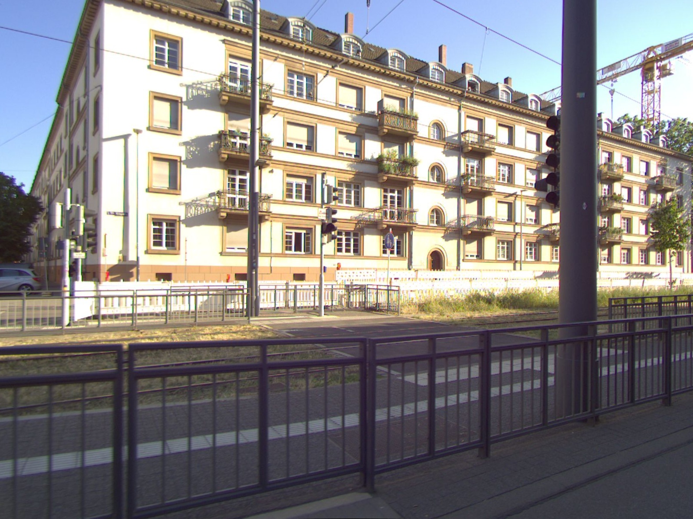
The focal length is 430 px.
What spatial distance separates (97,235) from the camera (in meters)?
22.1

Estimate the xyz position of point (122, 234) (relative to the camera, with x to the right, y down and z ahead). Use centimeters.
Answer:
(-1156, -126, 2223)

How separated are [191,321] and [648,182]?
53.5 m

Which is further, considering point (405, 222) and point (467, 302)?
point (405, 222)

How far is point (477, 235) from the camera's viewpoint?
115 ft

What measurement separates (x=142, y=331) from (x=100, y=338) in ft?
3.68

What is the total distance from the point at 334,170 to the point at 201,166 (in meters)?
8.40

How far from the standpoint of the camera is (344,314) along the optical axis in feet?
43.8

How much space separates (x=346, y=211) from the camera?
28685 millimetres

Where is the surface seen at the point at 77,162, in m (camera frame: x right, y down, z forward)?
(-17.25, -5.96, 27.75)

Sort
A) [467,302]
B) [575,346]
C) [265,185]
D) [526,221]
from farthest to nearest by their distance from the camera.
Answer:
[526,221] > [265,185] > [467,302] > [575,346]

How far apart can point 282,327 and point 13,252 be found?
112 feet

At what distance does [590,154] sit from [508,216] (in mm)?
34634

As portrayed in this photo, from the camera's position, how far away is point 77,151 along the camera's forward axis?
92.7ft

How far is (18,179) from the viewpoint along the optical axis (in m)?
49.6

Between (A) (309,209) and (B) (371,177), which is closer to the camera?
(A) (309,209)

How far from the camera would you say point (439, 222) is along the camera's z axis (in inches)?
1291

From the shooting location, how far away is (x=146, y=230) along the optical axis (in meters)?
22.8

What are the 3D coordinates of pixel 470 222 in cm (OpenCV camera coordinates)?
(1005, -286, 3435)

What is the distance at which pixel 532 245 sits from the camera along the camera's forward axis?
3877 centimetres

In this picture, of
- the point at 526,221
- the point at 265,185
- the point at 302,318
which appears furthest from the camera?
the point at 526,221

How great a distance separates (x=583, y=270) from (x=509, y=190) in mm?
34801
